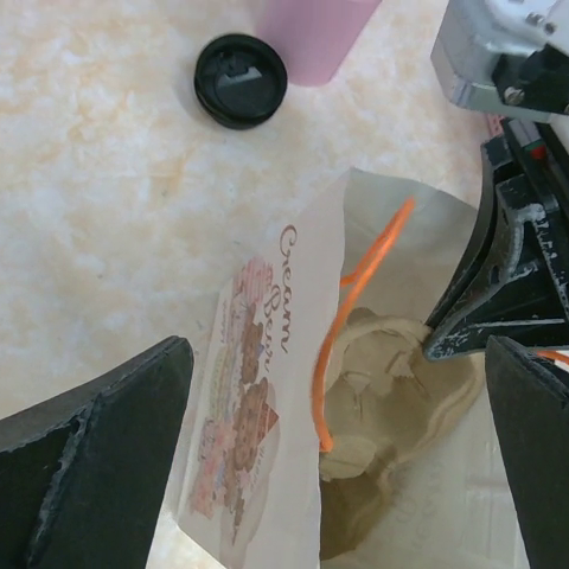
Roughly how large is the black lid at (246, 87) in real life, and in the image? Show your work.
Actual span ≈ 9.1 cm
Edge pixels: (206, 47), (272, 113)
Apparent span = sqrt((272 - 206)^2 + (113 - 47)^2) = 93 px
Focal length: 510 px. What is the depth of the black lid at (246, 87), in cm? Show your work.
Depth = focal length * actual span / apparent span = 510 * 9.1 / 93 = 49.9 cm
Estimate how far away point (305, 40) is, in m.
0.526
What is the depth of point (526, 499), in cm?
11.7
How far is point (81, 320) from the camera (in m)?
0.444
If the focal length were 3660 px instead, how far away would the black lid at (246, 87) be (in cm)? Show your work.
Depth = focal length * actual span / apparent span = 3660 * 9.1 / 93 = 358.1 cm
